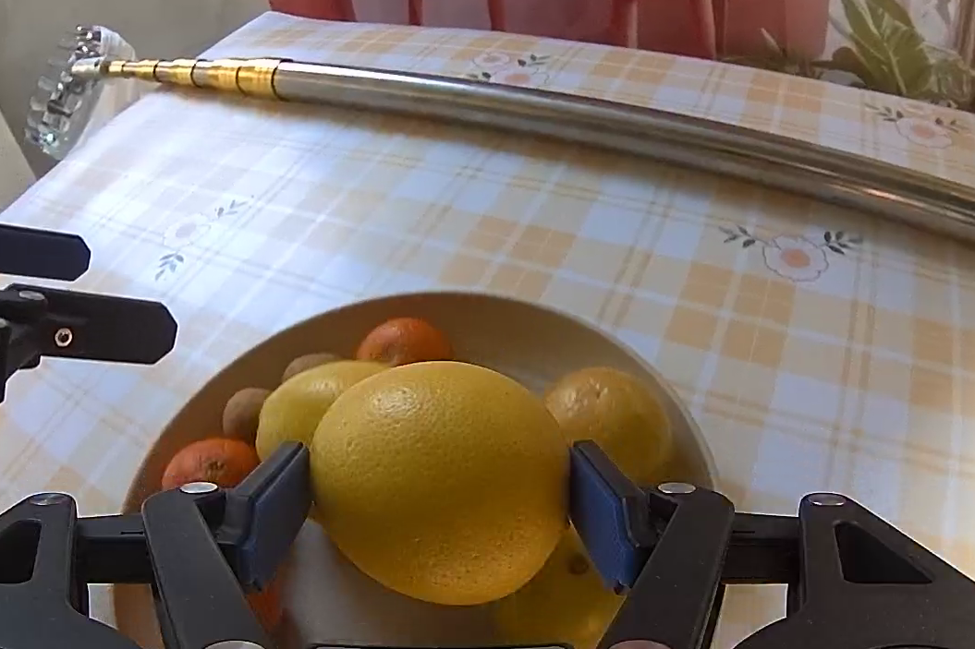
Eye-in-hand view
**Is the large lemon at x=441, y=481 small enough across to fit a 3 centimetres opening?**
No

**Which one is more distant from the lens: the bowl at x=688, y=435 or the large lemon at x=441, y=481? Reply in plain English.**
Measured from the camera, the farther of the bowl at x=688, y=435 and the large lemon at x=441, y=481 is the bowl.

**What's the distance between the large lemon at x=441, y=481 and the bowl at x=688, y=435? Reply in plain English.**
The bowl at x=688, y=435 lies at a distance from the large lemon at x=441, y=481 of about 118 millimetres.

